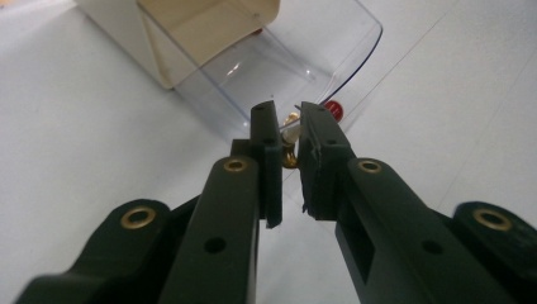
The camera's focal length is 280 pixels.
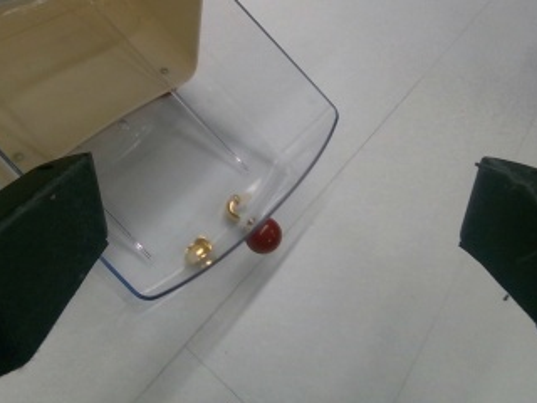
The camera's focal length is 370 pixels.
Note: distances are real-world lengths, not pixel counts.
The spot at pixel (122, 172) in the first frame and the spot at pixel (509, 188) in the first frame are 280 millimetres apart.
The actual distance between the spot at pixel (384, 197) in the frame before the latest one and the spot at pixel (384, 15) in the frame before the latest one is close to 281 millimetres.
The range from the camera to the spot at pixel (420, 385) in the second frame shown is 179 millimetres.
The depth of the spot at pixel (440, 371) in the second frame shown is 185 millimetres.
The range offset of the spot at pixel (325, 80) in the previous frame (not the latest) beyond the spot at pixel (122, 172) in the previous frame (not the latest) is 51 millimetres.
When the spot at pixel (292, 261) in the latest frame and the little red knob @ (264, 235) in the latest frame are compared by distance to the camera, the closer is the little red knob @ (264, 235) in the latest frame.
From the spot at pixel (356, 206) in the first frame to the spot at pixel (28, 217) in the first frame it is 198 millimetres.
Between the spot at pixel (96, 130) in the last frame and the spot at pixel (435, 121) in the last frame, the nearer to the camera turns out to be the spot at pixel (96, 130) in the last frame.
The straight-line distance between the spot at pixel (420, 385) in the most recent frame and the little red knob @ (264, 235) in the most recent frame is 108 millimetres.
